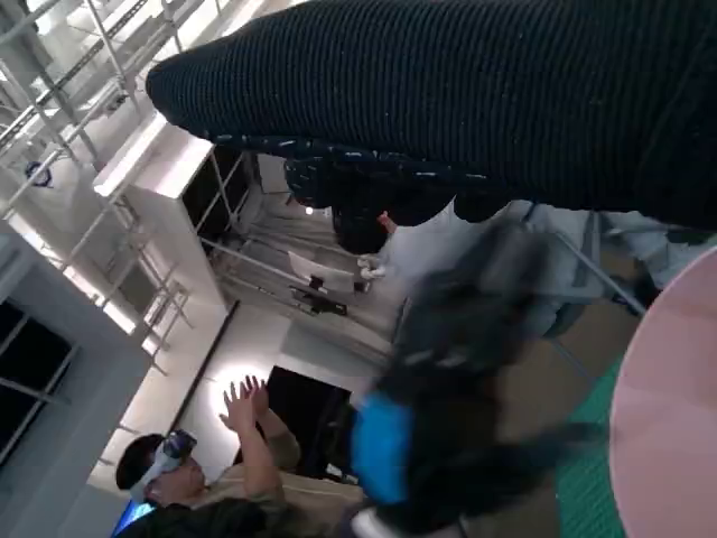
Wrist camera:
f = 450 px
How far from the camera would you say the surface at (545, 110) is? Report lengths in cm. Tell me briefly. Looks like 7.3 cm.
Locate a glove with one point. (482, 101)
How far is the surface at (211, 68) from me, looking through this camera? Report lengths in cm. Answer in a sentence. Its depth is about 8.5 cm.
